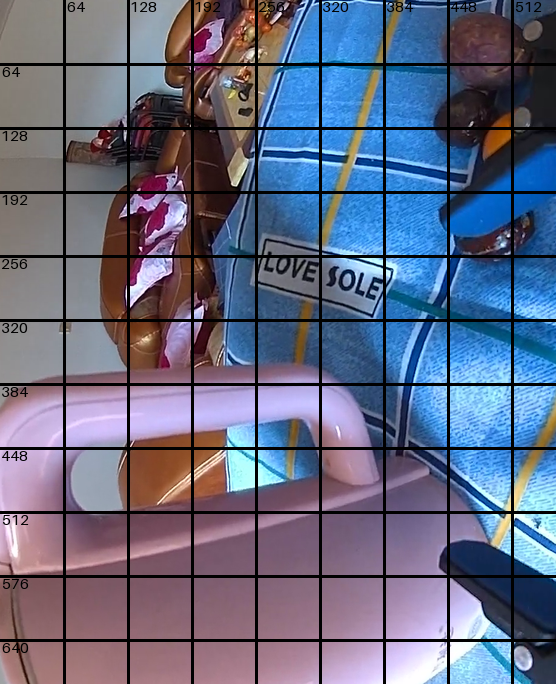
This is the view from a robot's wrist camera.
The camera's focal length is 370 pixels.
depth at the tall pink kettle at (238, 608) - 99 mm
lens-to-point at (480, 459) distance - 151 mm
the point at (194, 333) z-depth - 1246 mm
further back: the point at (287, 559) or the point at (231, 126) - the point at (231, 126)
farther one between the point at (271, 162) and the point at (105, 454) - the point at (105, 454)
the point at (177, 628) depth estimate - 87 mm
